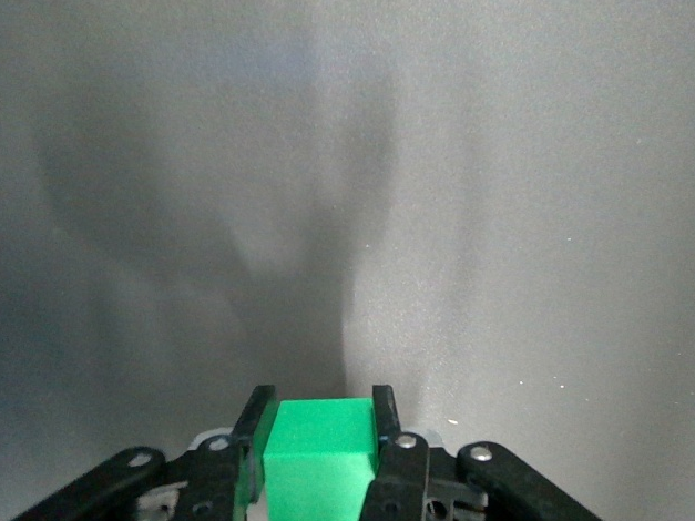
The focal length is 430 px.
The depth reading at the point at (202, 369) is 8.0 inches.
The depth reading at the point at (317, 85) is 6.6 inches.
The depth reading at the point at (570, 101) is 6.9 inches.
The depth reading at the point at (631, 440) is 9.2 inches.
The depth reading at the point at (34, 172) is 6.8 inches.
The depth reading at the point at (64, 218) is 7.0 inches.
